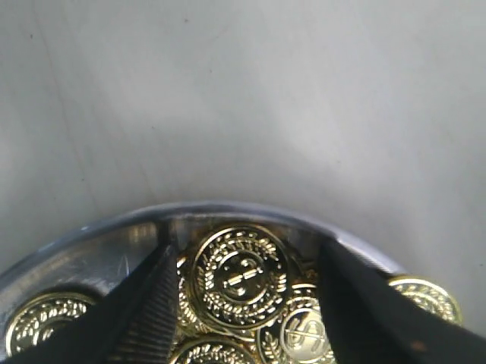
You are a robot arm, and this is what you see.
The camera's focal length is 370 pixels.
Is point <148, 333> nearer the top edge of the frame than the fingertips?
No.

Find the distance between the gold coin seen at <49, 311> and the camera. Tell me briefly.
120 mm, roughly.

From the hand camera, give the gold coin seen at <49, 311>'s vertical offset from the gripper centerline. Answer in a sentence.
It's 12 mm down.

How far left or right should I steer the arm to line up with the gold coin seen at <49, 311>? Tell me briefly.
Something like 63 mm left.

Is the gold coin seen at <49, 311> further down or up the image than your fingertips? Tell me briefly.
In the image, the gold coin seen at <49, 311> appears further down.

